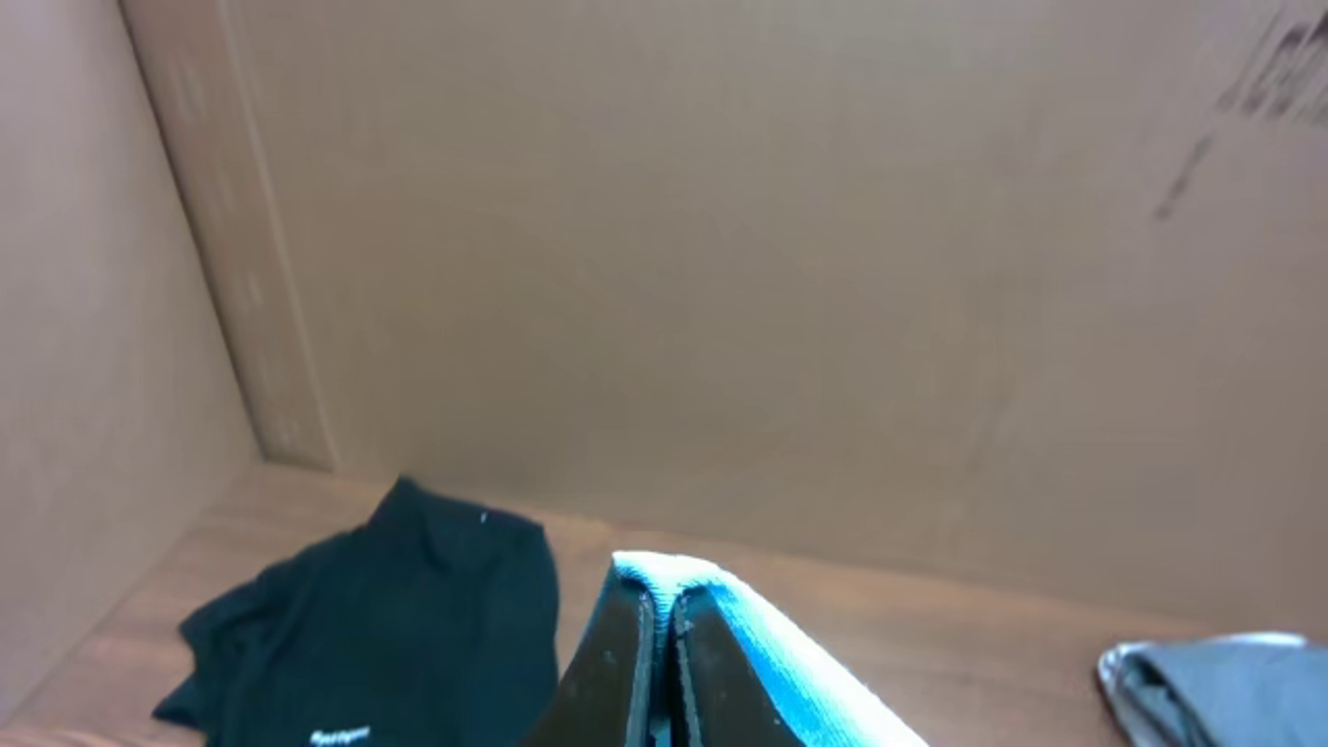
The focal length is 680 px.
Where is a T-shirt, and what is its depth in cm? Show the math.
Pixel: (376, 646)
Edge pixels: (194, 613), (557, 613)
Apparent size = 557 - 194 = 363 px
True size ≈ 37.5 cm
Depth = focal length * true size / apparent size = 680 * 37.5 / 363 = 70.2 cm
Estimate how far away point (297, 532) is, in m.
0.82
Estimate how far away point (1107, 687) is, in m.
0.79
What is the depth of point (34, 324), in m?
0.57
